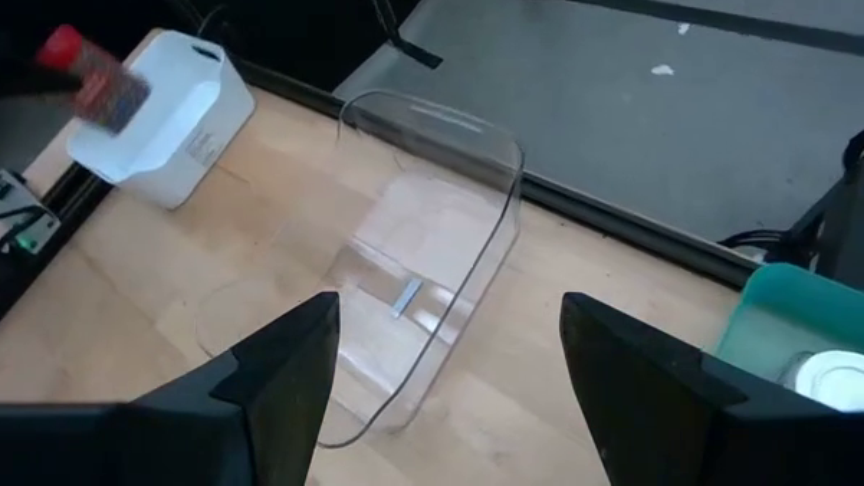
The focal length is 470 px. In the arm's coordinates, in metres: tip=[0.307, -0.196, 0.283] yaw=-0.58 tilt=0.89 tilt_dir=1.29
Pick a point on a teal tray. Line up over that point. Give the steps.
Teal tray: at (798, 314)
Where the gripper would land: (551, 420)
Error right in the picture: about 0.176 m
Error up in the picture: about 0.063 m
Picture right, in the arm's axes = (cos(yaw), sin(yaw)) = (cos(-0.58), sin(-0.58)) = (0.836, -0.548)
Picture up, in the arm's axes = (-sin(yaw), cos(yaw)) = (0.548, 0.836)
Move = error right * picture right + error up * picture up = 0.176 * (0.836, -0.548) + 0.063 * (0.548, 0.836) = (0.182, -0.044) m
Goal = tip + move = (0.307, -0.196) + (0.182, -0.044) = (0.489, -0.240) m
Distance to move = sqrt(0.182^2 + (-0.044)^2) = 0.187 m
Already lined up (within 0.02 m)? 0.187 >= 0.02, so no
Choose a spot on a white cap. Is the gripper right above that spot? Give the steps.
White cap: at (830, 373)
Where the gripper would land: (551, 420)
Error right in the picture: about 0.141 m
Error up in the picture: about 0.009 m
Picture right, in the arm's axes = (cos(yaw), sin(yaw)) = (cos(-0.58), sin(-0.58)) = (0.836, -0.548)
Picture up, in the arm's axes = (-sin(yaw), cos(yaw)) = (0.548, 0.836)
Move = error right * picture right + error up * picture up = 0.141 * (0.836, -0.548) + 0.009 * (0.548, 0.836) = (0.123, -0.070) m
Goal = tip + move = (0.307, -0.196) + (0.123, -0.070) = (0.430, -0.266) m
Distance to move = sqrt(0.123^2 + (-0.070)^2) = 0.142 m
Lined up (within 0.02 m)? 0.142 >= 0.02, so no
